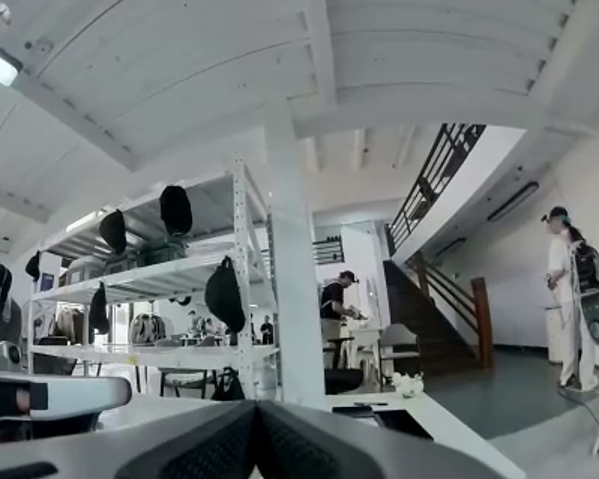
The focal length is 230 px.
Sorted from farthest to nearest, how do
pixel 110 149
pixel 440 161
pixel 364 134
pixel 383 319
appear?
pixel 364 134 > pixel 440 161 > pixel 383 319 > pixel 110 149

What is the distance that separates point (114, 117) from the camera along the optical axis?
1508 mm

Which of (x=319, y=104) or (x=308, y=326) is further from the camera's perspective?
(x=319, y=104)

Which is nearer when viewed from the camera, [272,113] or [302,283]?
[302,283]

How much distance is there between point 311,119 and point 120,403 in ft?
6.389

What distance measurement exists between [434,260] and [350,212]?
2.882 meters

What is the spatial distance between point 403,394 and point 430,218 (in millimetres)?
4127

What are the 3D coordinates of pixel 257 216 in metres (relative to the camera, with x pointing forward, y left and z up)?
(1.503, 0.275, 0.155)

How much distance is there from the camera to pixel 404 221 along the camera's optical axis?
19.701 feet

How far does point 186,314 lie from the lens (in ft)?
17.456

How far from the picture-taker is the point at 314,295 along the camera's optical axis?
1.205m

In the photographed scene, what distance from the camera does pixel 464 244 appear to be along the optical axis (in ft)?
14.483

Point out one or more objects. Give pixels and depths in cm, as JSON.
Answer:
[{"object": "table", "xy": [439, 436], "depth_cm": 46.9}]

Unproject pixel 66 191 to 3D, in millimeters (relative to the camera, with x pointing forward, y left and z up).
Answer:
(1936, 2753, 777)

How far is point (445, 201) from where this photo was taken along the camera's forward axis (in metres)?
3.651

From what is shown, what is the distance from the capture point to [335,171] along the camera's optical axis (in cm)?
703.2

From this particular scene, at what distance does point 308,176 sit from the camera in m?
7.042

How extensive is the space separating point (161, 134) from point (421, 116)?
220.9cm
